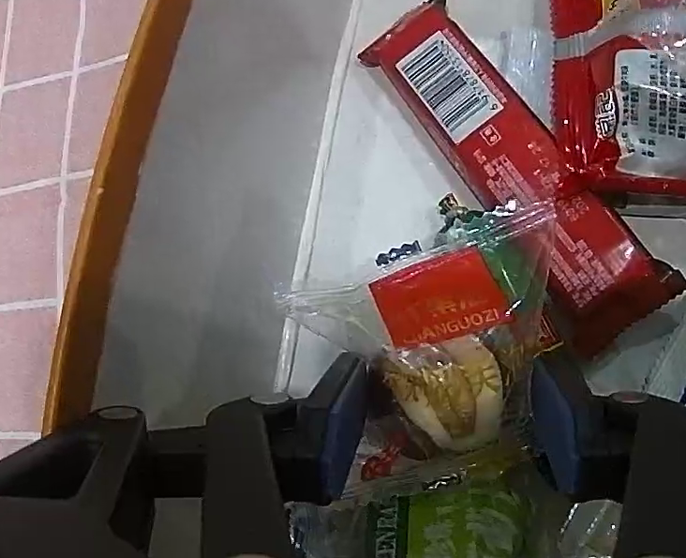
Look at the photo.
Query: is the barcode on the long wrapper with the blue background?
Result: No, the long wrapper with the barcode is red, not blue.
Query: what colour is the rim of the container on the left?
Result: The rim is an orange-brown colour.
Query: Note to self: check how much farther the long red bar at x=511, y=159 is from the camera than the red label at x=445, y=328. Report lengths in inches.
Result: approx. 1.9 inches
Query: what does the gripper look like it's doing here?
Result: It looks like it's picking up a clear snack packet from a container of packaged snacks.
